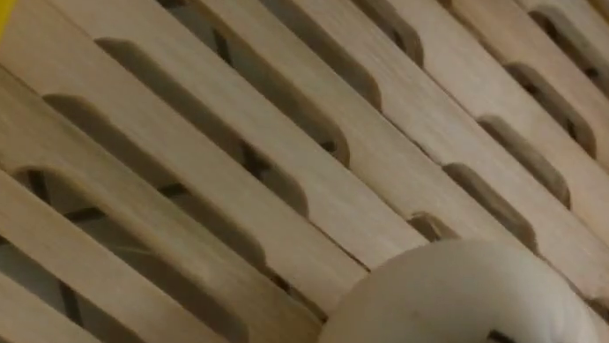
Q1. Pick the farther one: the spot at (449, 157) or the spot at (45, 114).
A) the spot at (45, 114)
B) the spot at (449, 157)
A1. B

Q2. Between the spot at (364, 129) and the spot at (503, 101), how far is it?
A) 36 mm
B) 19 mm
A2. A

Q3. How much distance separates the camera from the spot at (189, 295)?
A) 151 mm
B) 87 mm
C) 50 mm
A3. A

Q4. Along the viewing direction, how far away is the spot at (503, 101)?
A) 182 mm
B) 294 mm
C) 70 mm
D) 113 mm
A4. A

